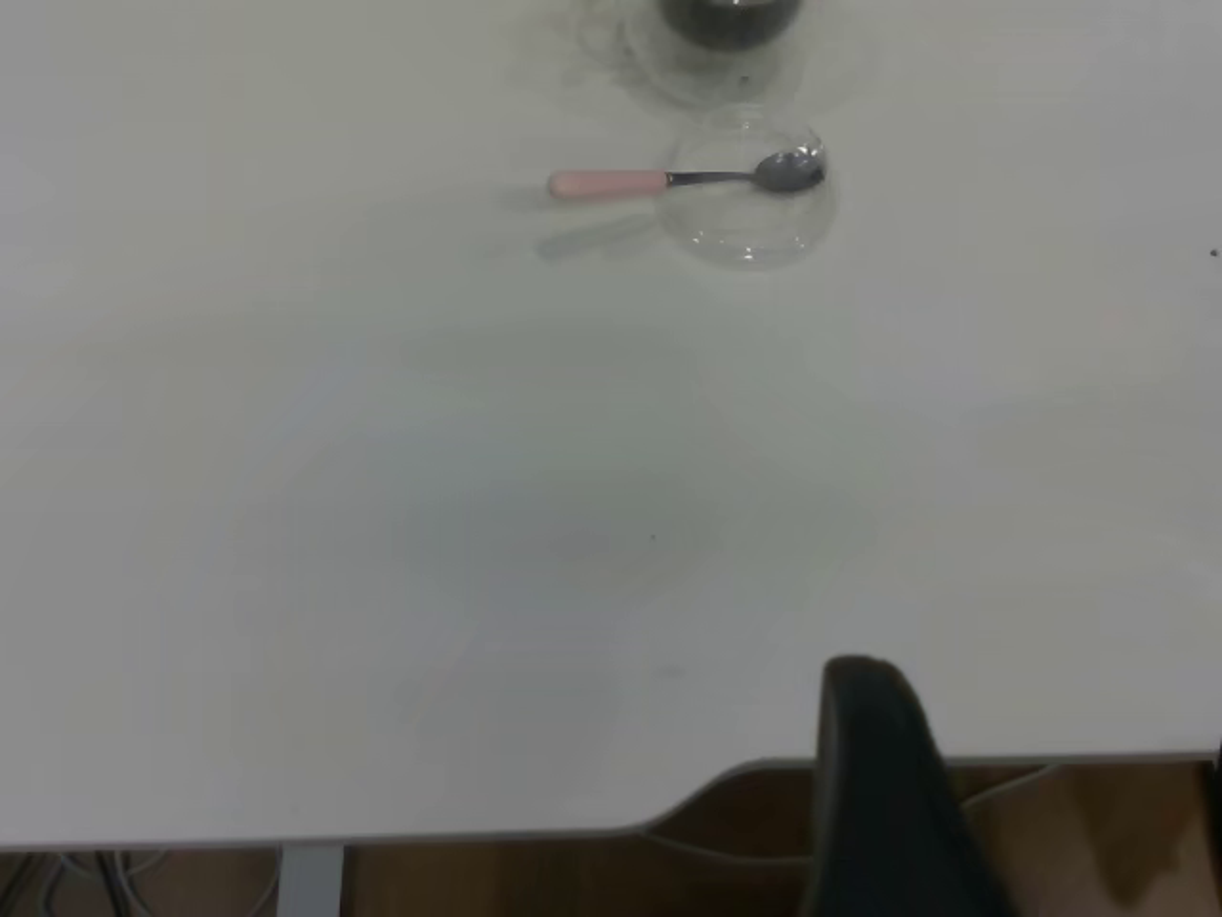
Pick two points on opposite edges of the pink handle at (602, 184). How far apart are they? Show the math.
True span ≈ 5.8 cm
Opposite edges: (548, 184), (667, 184)
Span in pixels = 667 − 548 = 119 px
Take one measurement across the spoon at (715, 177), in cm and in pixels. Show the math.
True span ≈ 13.6 cm
Opposite edges: (553, 195), (826, 166)
Span in pixels = √((826 − 553)² + (195 − 166)²) = 275 px
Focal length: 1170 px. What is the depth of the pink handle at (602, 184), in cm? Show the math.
Distance = focal length × true span / span in pixels = 1170 × 5.8 / 119 = 57.0 cm
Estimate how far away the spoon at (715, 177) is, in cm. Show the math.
Distance = focal length × true span / span in pixels = 1170 × 13.6 / 275 = 57.9 cm
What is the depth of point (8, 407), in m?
0.514
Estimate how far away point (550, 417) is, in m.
0.524
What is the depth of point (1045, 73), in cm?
61.8
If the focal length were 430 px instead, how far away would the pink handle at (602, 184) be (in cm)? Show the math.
Distance = focal length × true span / span in pixels = 430 × 5.8 / 119 = 21.0 cm
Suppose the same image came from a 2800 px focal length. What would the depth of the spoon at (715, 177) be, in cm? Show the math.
Distance = focal length × true span / span in pixels = 2800 × 13.6 / 275 = 138.5 cm
